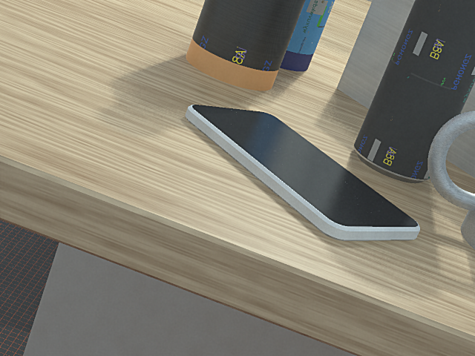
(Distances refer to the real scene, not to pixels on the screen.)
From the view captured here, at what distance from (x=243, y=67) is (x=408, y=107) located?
5.22 inches

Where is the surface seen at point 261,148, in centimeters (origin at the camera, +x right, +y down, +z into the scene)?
(1.3, -1.6, 54.3)

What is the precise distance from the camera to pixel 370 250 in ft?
1.589

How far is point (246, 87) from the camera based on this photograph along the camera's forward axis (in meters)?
0.676

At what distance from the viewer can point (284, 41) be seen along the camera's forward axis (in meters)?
0.677

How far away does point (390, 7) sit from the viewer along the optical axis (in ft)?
2.402

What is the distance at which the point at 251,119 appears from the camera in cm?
58.6

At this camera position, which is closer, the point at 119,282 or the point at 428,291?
the point at 428,291

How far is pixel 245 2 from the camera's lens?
65.3cm

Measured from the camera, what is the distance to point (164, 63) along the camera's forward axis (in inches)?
26.09

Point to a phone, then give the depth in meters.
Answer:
(303, 176), 0.525 meters

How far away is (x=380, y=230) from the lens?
0.494m

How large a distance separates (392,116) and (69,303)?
3.184 ft

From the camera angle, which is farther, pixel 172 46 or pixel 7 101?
pixel 172 46

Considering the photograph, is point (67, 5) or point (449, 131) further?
point (67, 5)

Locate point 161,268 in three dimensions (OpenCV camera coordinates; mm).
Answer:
(-34, 41, 440)

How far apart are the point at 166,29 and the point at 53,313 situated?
0.825m

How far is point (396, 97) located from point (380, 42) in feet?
0.519
